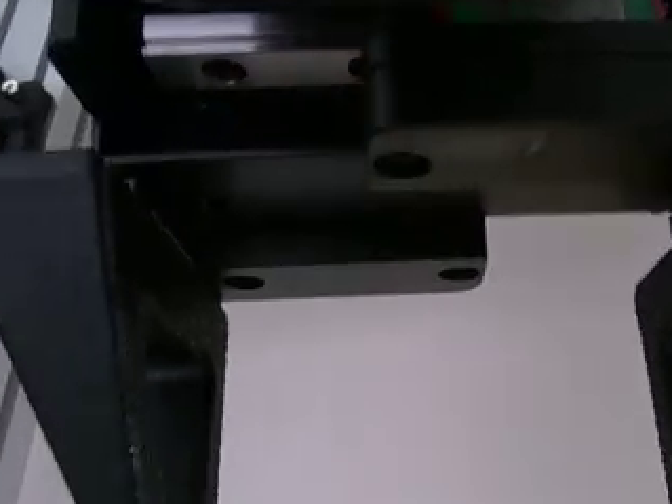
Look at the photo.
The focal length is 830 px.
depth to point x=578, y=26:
10.5 centimeters
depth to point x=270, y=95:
12.0 centimeters
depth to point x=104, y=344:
10.3 centimeters
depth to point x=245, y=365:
38.9 centimeters
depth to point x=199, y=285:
14.6 centimeters
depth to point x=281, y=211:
14.1 centimeters
